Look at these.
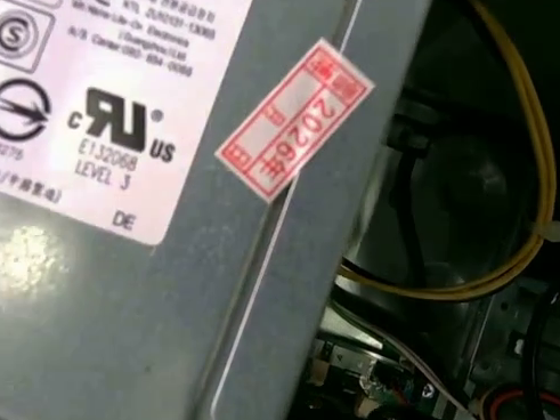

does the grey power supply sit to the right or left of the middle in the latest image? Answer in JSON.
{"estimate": "left"}

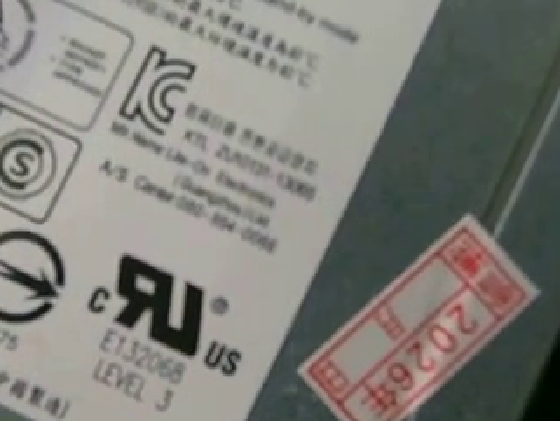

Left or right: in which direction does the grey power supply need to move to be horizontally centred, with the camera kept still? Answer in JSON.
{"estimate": "left"}

